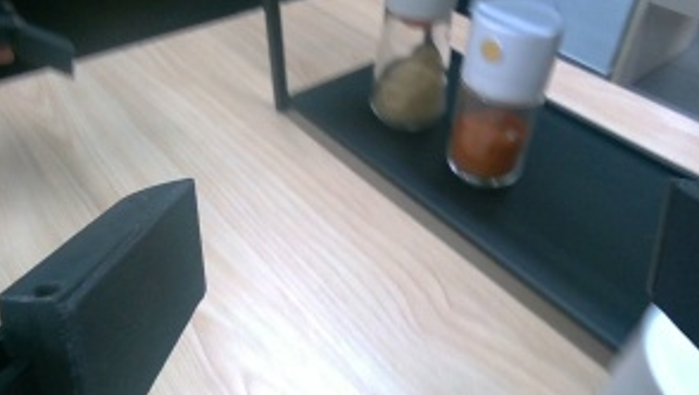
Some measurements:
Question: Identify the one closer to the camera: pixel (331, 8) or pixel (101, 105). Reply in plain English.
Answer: I'd say pixel (101, 105).

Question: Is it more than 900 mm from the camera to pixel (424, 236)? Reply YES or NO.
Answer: NO

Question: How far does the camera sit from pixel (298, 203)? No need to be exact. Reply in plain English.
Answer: It's 426 mm away.

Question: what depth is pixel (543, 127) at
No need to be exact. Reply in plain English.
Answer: I'd estimate 479 mm.

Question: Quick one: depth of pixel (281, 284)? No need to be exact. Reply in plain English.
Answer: 362 mm or so.

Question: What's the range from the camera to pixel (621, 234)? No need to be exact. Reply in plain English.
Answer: I'd say 375 mm.

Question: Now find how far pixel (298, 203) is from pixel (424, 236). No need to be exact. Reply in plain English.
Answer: About 107 mm, straight-line.

